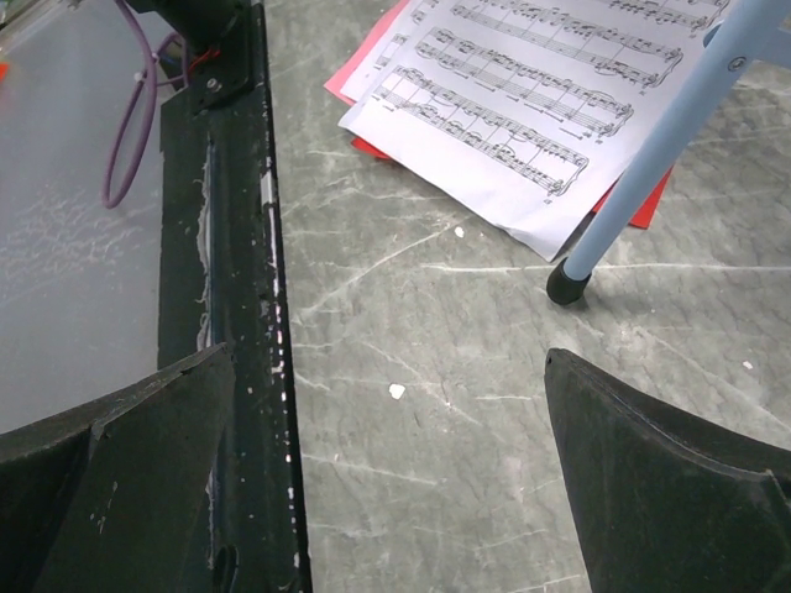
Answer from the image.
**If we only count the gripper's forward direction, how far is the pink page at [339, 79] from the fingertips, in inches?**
~13.4 inches

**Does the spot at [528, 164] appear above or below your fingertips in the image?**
above

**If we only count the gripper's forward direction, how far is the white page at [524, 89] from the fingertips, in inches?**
~9.8 inches

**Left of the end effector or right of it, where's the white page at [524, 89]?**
right

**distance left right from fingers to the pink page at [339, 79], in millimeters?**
50 millimeters to the left

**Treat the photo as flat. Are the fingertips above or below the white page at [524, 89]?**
below

